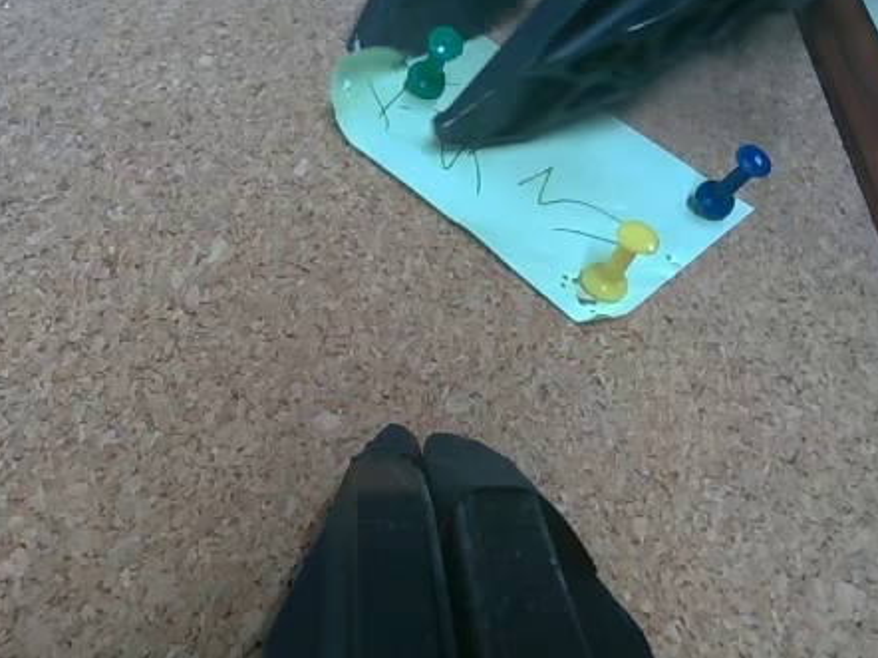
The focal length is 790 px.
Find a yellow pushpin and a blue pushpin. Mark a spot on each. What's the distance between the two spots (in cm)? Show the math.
Yellow pushpin: pixel (602, 279), depth ≈ 12.9 cm
Blue pushpin: pixel (712, 201), depth ≈ 14.1 cm
Offset across the image ≈ 2.8 cm
Depth offset = 14.1 − 12.9 = 1.2 cm
Total distance = √(offset across the image² + depth offset²) = √(2.8² + 1.2²) = 3.0 cm
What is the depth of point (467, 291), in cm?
12.6
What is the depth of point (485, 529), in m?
0.074
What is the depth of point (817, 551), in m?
0.107
